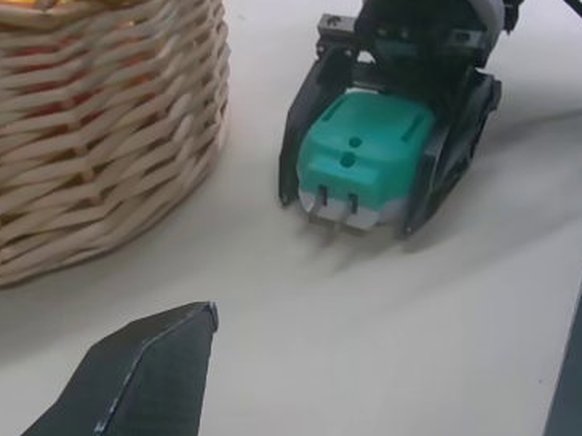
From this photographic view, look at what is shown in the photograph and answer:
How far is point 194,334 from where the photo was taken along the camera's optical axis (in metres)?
0.09

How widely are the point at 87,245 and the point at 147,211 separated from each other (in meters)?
0.03

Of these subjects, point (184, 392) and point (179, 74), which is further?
point (179, 74)

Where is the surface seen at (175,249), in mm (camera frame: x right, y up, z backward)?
(-43, -13, -246)

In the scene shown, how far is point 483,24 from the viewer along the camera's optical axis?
260 millimetres

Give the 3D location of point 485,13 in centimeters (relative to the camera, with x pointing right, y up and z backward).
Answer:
(7.9, 8.4, -25.8)

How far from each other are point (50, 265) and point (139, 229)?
0.04 metres

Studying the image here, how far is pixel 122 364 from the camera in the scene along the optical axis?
7.3cm

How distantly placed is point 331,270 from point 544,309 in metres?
0.08

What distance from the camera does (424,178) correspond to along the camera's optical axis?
248mm

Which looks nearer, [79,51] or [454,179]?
[79,51]

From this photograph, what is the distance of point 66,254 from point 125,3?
3.45 inches

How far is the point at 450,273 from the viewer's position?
0.24 m

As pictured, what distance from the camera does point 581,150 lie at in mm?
310

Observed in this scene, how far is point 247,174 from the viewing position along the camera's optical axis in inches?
11.25

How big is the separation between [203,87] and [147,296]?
8.4 cm

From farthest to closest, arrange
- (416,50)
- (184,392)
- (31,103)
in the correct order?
1. (416,50)
2. (31,103)
3. (184,392)

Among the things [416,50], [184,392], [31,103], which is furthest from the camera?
[416,50]

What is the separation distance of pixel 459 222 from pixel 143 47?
0.14 metres

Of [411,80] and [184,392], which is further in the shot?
[411,80]

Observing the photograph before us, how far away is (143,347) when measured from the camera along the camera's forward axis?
7.5 cm

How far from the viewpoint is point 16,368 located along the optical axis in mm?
203

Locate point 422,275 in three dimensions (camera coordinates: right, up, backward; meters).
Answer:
(0.051, -0.022, -0.239)
